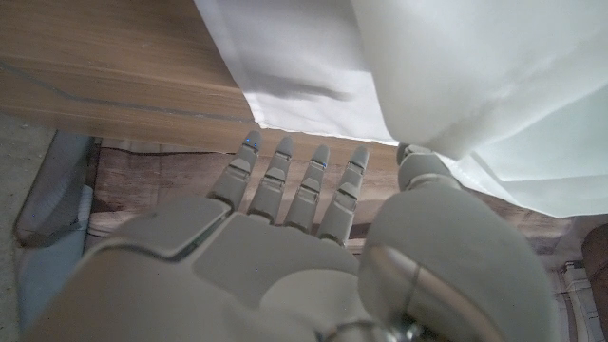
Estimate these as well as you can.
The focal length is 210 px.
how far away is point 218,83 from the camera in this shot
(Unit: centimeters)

20.2

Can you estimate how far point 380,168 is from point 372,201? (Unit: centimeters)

8.5

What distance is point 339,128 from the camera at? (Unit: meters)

0.291

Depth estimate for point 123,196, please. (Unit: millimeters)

518

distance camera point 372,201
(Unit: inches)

22.3

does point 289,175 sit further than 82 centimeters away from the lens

No

